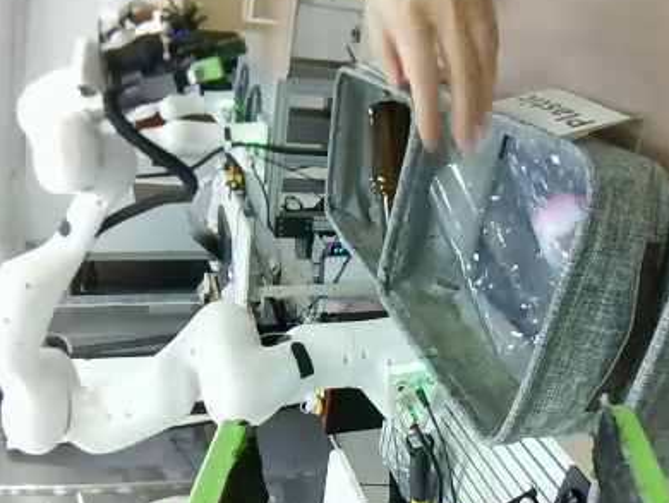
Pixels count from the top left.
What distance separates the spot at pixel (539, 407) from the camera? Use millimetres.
About 394 millimetres
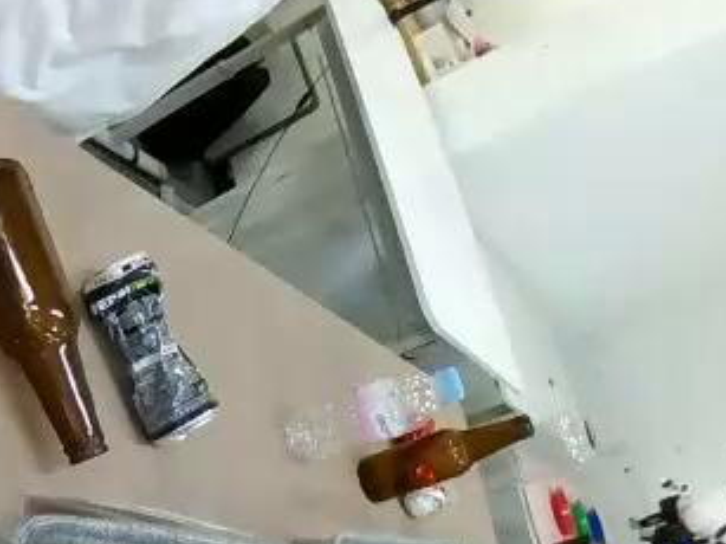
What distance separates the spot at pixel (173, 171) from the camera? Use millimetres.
About 2935 millimetres
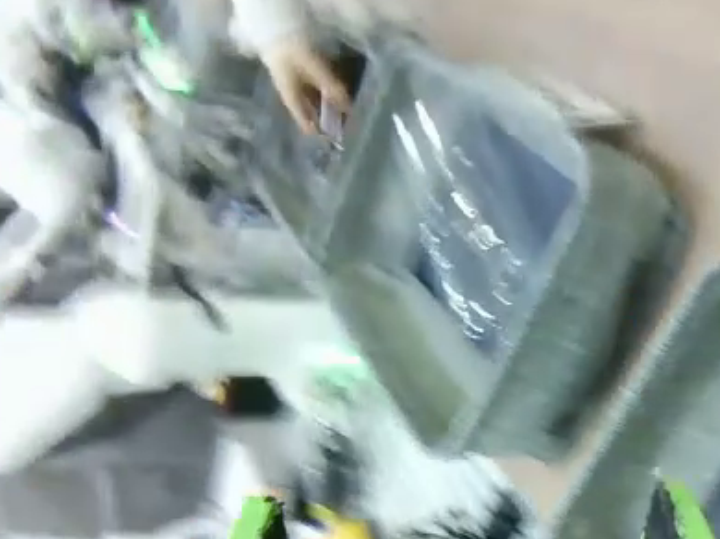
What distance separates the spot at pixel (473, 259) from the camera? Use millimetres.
About 560 millimetres
